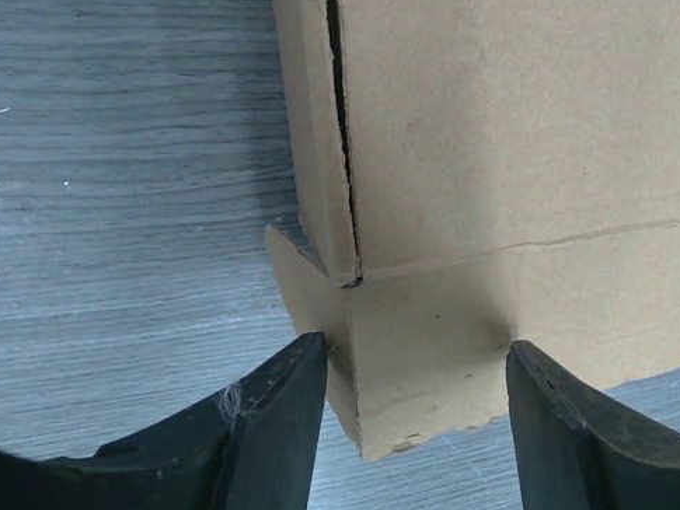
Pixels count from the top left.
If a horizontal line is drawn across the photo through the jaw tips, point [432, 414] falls below it.
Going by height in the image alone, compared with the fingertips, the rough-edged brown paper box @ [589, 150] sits higher.
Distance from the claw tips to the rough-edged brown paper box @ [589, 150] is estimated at 6.7 centimetres.
